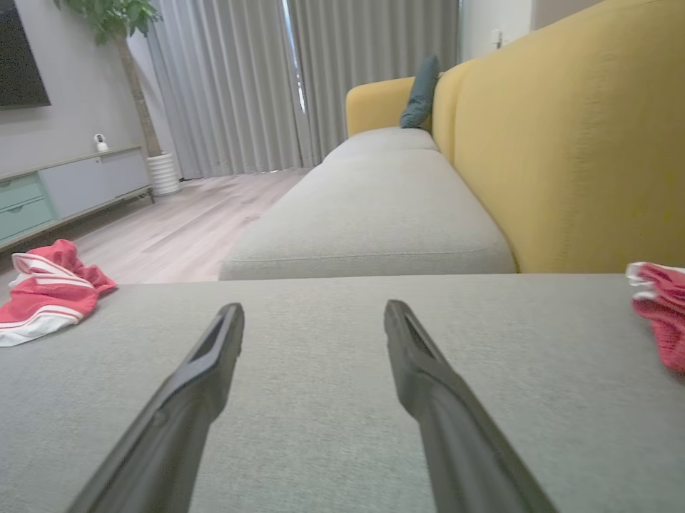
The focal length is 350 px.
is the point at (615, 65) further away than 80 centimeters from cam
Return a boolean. False
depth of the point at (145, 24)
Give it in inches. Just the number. 125.4
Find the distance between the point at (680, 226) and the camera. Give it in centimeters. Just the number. 48.3
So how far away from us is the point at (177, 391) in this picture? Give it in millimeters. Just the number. 71
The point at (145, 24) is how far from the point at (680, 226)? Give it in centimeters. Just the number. 410.6
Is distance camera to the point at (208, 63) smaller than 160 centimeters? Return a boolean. False
